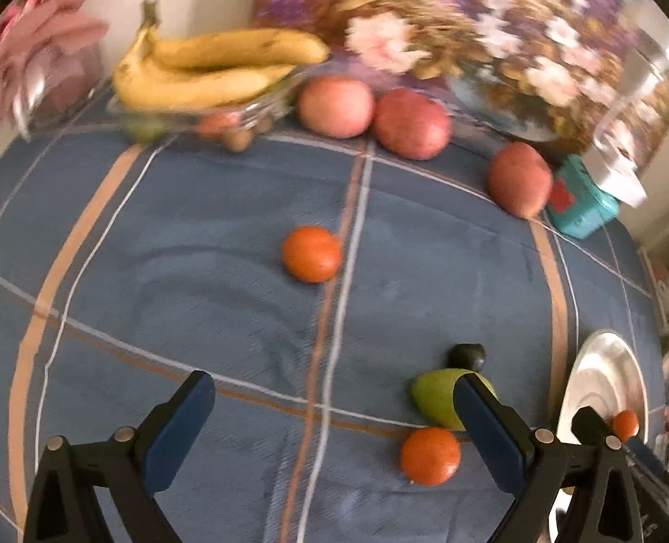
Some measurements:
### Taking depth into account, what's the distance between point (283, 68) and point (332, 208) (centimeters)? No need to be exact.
about 16 cm

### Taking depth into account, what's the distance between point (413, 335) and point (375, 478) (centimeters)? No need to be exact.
about 10 cm

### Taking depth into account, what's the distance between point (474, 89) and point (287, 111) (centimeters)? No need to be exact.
about 21 cm

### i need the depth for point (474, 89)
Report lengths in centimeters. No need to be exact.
about 25 cm

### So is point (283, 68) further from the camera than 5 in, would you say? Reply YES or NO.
YES

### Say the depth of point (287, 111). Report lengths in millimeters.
about 253 mm

